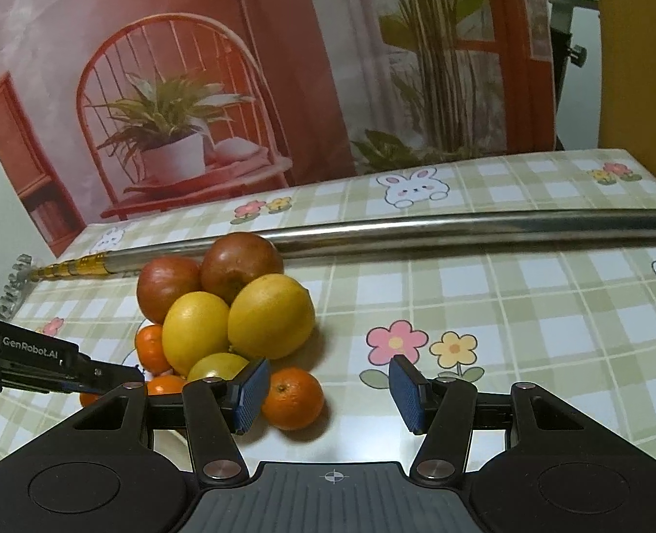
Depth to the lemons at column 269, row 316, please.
Roughly 22.8 cm.
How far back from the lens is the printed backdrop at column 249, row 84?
Around 55.9 cm.
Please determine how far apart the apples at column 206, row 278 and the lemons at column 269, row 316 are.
It comes to 7.7 cm.
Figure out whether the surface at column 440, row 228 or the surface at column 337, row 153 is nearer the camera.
Looks like the surface at column 440, row 228.
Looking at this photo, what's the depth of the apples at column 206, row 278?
27.4 cm from the camera.
